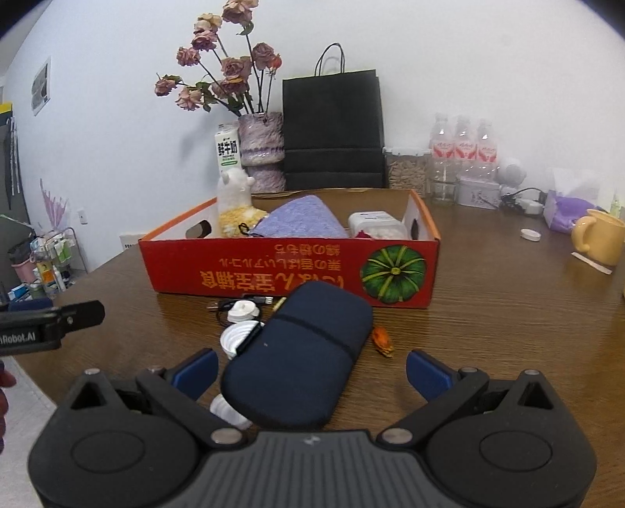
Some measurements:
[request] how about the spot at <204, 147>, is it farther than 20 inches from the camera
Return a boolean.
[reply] True
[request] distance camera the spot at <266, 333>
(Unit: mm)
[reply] About 186 millimeters
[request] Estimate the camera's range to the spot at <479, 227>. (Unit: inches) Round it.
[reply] About 18 inches
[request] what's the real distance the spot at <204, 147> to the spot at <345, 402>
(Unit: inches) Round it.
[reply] About 38 inches
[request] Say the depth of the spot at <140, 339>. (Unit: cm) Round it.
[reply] About 26 centimeters
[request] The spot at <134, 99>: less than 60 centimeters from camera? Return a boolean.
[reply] False
